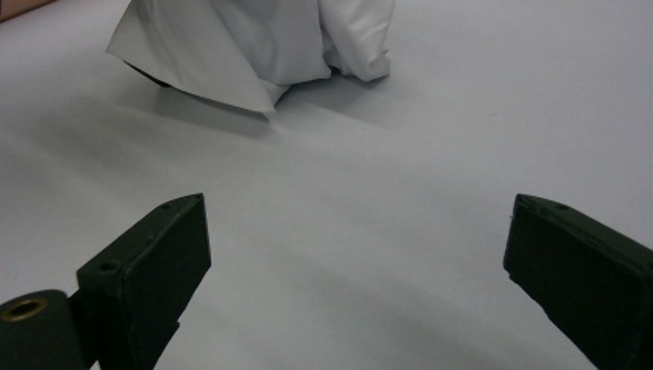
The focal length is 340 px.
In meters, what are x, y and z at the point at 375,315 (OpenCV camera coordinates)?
(0.019, 0.049, 0.126)

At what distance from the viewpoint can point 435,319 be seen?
0.408 feet

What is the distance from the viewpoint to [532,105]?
0.655 feet

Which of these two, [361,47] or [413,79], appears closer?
[361,47]

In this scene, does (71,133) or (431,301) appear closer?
(431,301)

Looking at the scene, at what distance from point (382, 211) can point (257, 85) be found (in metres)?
0.094

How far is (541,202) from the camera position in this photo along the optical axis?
3.30 inches

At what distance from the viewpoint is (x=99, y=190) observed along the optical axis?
0.566 ft

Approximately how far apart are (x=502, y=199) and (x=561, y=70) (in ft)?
0.421

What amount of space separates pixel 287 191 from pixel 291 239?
0.089 feet

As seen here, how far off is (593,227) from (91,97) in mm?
274

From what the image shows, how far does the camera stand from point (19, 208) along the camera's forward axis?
167mm

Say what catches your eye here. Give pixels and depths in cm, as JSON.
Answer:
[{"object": "cloth", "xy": [254, 39], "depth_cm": 18.2}]

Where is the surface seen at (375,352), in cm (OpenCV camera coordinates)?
(1.7, 5.9, 11.8)

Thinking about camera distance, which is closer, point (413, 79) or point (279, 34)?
point (279, 34)

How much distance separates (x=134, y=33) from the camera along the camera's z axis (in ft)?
0.621

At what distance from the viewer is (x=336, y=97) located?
21.3 centimetres

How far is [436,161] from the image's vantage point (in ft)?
0.575
